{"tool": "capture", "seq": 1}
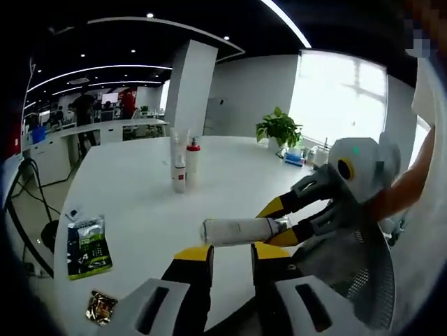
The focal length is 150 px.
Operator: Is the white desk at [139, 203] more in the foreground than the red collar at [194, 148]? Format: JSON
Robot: {"estimate": true}
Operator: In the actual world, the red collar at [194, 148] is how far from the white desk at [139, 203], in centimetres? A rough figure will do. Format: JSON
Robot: {"estimate_cm": 22}
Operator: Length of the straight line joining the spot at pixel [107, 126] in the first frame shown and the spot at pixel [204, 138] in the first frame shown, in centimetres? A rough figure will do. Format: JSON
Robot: {"estimate_cm": 184}
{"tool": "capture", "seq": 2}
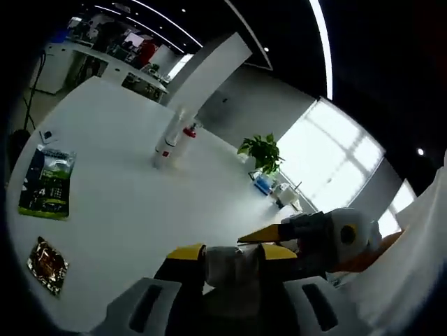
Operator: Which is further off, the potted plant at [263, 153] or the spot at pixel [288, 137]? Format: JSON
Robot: {"estimate": "spot at pixel [288, 137]"}
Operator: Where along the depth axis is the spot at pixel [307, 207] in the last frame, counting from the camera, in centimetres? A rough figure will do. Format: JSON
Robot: {"estimate_cm": 218}
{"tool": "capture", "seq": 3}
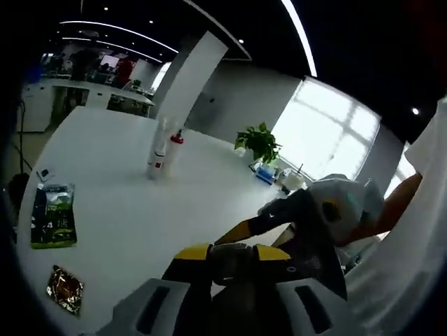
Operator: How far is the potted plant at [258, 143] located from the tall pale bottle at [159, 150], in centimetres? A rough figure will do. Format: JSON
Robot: {"estimate_cm": 94}
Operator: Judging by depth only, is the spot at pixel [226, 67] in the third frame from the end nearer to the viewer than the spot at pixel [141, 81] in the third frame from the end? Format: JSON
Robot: {"estimate": true}
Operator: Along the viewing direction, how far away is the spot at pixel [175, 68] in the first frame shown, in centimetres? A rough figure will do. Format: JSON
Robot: {"estimate_cm": 229}
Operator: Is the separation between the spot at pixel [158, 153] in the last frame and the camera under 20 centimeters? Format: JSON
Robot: {"estimate": false}
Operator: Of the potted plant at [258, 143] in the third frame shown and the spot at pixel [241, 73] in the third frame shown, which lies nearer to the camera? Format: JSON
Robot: {"estimate": "potted plant at [258, 143] in the third frame shown"}
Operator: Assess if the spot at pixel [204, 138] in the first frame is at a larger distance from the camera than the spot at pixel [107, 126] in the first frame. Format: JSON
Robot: {"estimate": false}
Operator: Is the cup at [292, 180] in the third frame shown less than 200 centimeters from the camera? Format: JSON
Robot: {"estimate": true}
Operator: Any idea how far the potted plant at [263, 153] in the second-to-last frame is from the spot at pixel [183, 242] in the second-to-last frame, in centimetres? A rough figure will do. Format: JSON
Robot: {"estimate_cm": 106}
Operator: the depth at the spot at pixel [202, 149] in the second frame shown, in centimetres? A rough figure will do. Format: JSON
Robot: {"estimate_cm": 83}
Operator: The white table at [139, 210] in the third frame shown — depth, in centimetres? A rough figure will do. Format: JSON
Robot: {"estimate_cm": 27}
